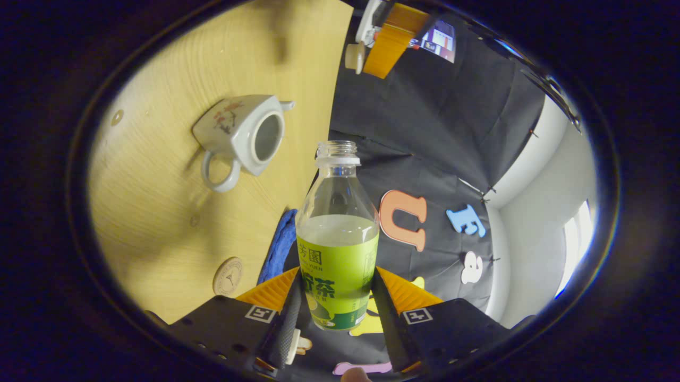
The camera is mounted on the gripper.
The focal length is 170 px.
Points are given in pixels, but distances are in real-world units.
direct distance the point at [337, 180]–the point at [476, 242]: 1.301 metres.
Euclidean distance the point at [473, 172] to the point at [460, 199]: 0.289 metres.
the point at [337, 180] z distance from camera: 0.108 metres.
